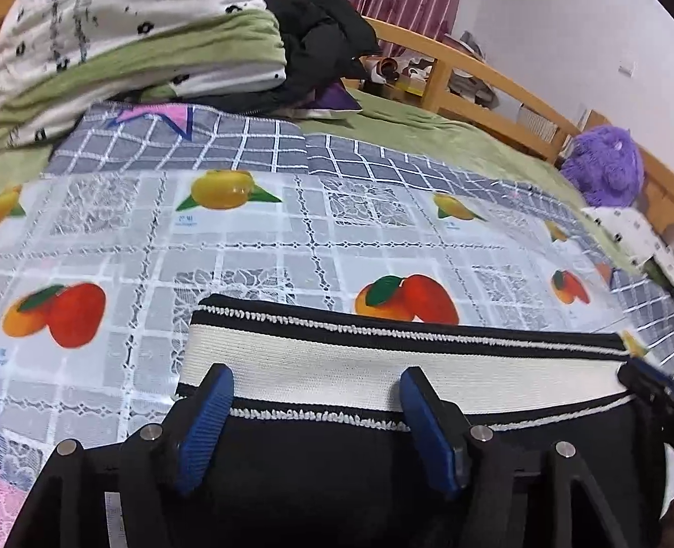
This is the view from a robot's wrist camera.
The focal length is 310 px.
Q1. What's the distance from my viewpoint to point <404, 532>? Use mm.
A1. It's about 81 millimeters away.

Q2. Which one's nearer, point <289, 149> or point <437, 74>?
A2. Point <289, 149>, it seems.

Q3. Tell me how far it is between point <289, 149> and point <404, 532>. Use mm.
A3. About 382 millimeters apart.

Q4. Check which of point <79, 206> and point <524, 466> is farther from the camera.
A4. Point <79, 206> is the farther one.

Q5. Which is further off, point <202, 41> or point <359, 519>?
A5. I'd go with point <202, 41>.

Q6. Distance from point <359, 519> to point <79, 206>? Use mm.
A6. 295 millimeters

